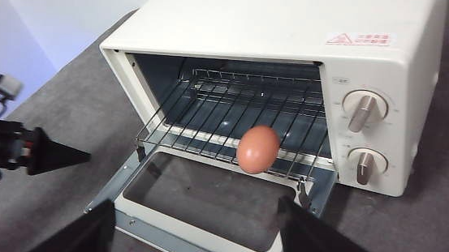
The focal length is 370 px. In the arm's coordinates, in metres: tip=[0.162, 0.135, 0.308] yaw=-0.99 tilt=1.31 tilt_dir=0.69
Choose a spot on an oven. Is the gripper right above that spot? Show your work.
Oven: at (278, 2)
Spot straight below the gripper: below the image
Gap right in the image ≈ 0.067 m
Gap up in the image ≈ 0.313 m
Image right, in the arm's axes = (cos(yaw), sin(yaw)) = (cos(-0.99), sin(-0.99)) = (0.549, -0.836)
Image up, in the arm's axes = (-sin(yaw), cos(yaw)) = (0.836, 0.549)
Move = gap right × image right + gap up × image up = 0.067 × (0.549, -0.836) + 0.313 × (0.836, 0.549) = (0.298, 0.116) m
New position = tip + move = (0.162, 0.135) + (0.298, 0.116) = (0.460, 0.251) m
Distance to move = √(0.298² + 0.116²) = 0.320 m
Lined up (within 0.02 m)? 0.320 ≥ 0.02, so no
